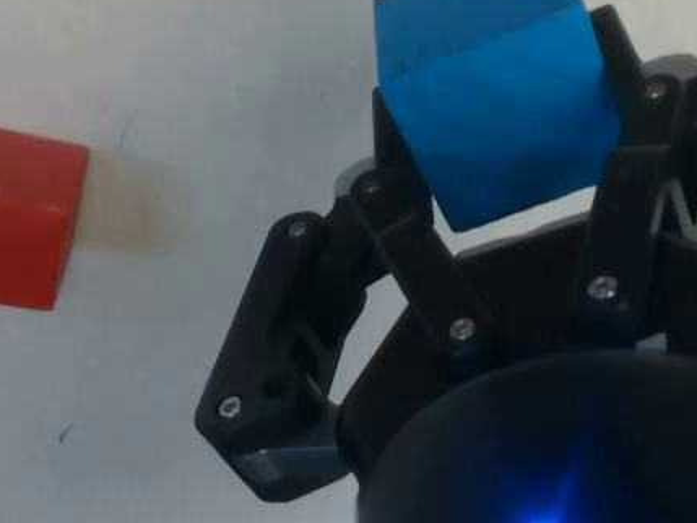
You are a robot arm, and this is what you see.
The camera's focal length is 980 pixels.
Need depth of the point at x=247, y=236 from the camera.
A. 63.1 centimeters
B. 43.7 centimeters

B

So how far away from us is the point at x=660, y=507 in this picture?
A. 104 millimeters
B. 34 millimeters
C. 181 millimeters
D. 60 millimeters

A

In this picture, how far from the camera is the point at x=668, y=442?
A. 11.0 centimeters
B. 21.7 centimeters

A

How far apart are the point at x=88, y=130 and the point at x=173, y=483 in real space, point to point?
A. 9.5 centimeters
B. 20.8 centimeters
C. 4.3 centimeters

B

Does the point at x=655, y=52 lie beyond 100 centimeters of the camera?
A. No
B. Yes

A

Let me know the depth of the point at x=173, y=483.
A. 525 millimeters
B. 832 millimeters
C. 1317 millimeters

A

